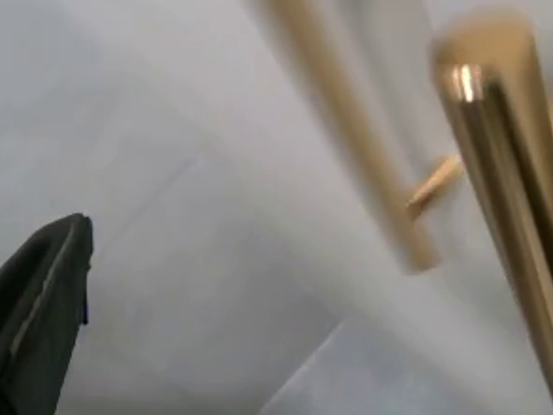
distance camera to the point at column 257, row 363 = 76cm
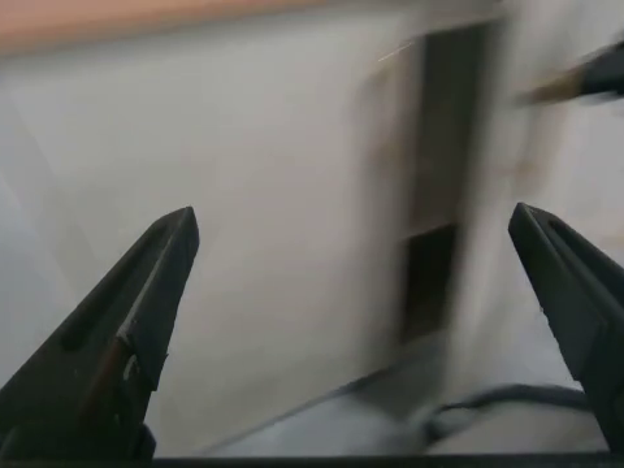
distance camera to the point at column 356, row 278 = 65cm
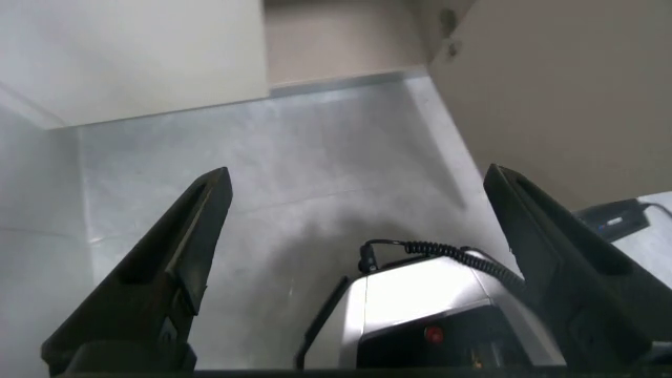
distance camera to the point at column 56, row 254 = 59cm
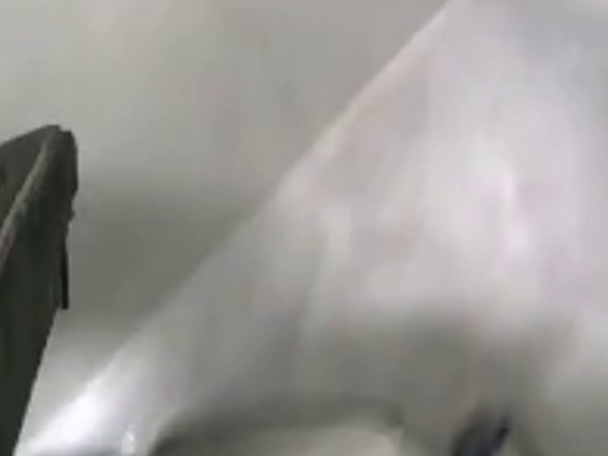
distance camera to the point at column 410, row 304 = 89cm
